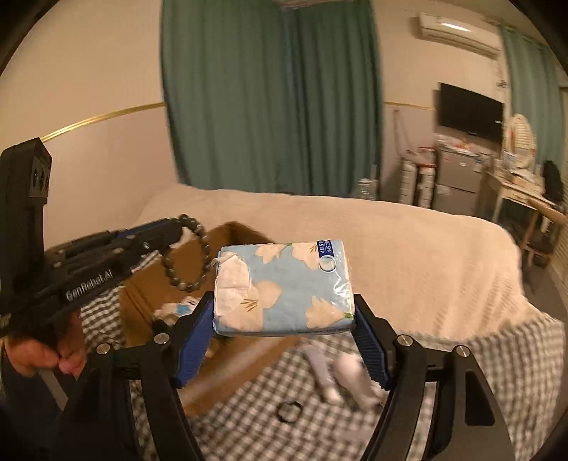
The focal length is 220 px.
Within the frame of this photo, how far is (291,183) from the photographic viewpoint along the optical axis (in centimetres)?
227.5

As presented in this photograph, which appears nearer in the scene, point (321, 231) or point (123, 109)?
point (321, 231)

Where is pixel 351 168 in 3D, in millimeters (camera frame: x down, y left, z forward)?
(-724, -714, 2126)

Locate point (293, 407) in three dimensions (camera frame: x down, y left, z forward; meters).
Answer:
(0.249, -0.015, 0.248)

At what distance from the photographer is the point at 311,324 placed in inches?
3.14

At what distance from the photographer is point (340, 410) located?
0.765 ft

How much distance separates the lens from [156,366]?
52 mm

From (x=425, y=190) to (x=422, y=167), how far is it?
18.8 cm

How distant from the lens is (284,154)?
6.687 ft

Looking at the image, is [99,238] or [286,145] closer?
[99,238]

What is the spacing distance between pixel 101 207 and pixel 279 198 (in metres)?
0.744

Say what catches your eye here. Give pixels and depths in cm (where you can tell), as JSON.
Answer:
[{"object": "white roll", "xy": [355, 379], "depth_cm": 24.2}, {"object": "bracelet", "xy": [188, 255]}, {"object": "tube", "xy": [321, 369], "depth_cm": 28.7}, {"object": "tissue pack", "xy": [284, 287], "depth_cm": 8.9}, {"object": "black ring", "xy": [289, 411]}, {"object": "checked cover", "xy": [249, 422], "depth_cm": 22.8}]

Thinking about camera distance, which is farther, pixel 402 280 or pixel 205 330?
pixel 402 280

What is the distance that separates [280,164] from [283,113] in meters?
0.512

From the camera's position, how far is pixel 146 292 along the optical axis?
1.087ft

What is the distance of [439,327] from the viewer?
301 mm

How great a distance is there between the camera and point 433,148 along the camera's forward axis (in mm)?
1468

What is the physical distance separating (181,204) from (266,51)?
5.280 ft
